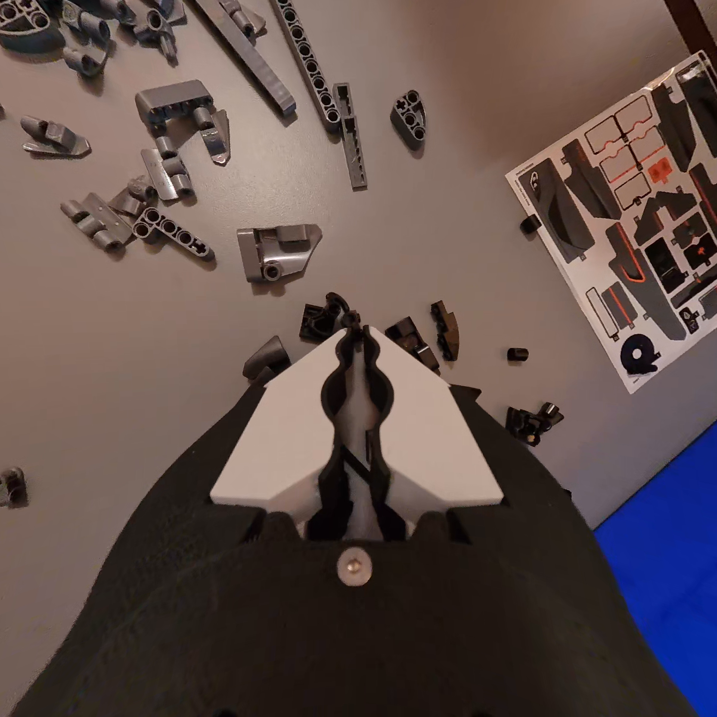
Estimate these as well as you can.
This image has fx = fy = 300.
### Estimate how far from the lens point (247,300) is. Report lengths in cm.
15 cm

### I want to know how far point (693,343) is from the camera. Report lengths in cm.
19 cm

### How much distance separates the camera from point (9,73)? Report lengths in cm.
13 cm

### Give the 3D distance separating point (575,49) and point (693,343). Report lengths in cm.
19 cm

